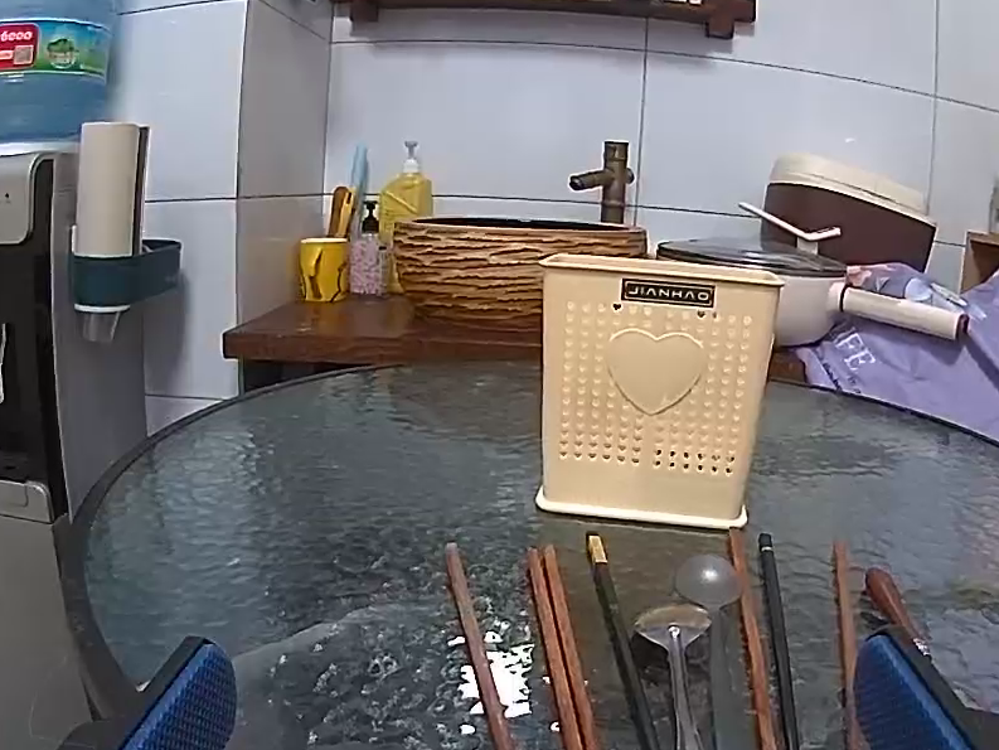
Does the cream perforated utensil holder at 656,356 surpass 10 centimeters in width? Yep.
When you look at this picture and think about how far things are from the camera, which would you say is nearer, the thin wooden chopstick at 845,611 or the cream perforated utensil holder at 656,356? The thin wooden chopstick.
